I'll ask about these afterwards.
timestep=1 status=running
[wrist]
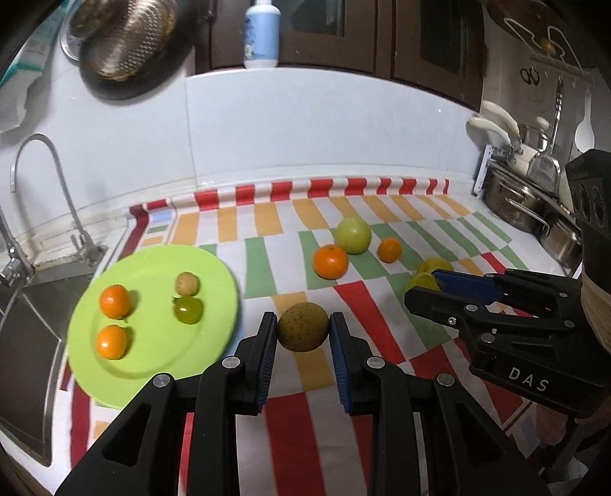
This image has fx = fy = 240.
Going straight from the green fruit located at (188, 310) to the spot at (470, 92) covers 0.82 metres.
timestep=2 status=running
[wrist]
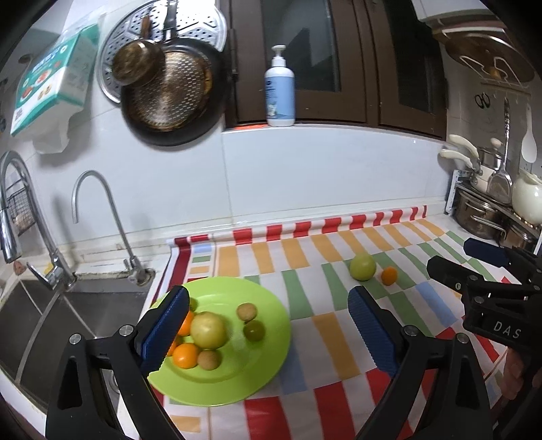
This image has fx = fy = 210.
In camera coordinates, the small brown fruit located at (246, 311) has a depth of 0.27 metres.
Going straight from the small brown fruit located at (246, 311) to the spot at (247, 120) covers 0.39 metres.
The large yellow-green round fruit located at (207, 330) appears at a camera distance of 0.22 metres.
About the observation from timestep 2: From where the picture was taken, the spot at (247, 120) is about 0.43 metres away.
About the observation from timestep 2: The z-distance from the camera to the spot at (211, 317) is 0.24 metres.
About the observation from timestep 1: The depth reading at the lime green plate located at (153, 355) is 0.18 metres.
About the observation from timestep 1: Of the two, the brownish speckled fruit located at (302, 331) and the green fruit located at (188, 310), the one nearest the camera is the brownish speckled fruit.
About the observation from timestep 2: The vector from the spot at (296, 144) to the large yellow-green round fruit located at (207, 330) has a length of 0.37 metres.
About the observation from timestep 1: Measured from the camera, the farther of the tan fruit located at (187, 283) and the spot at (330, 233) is the spot at (330, 233).
